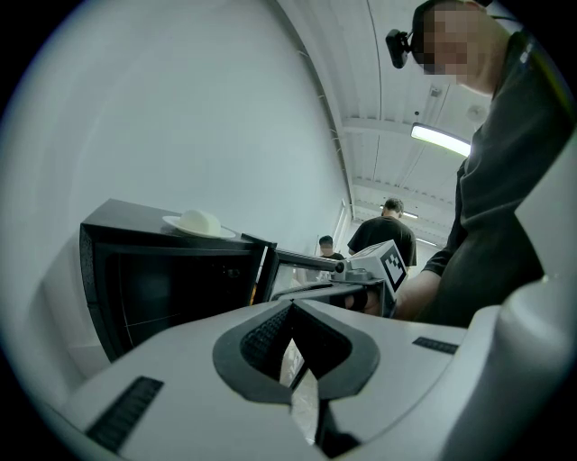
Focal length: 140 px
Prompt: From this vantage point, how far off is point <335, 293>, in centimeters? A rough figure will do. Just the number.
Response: 13

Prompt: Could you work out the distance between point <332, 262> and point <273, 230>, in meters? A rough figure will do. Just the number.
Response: 0.96

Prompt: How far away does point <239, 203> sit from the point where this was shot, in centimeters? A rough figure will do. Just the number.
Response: 96

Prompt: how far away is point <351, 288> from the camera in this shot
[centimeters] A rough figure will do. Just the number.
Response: 14

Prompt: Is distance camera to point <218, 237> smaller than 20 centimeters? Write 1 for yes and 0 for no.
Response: 0

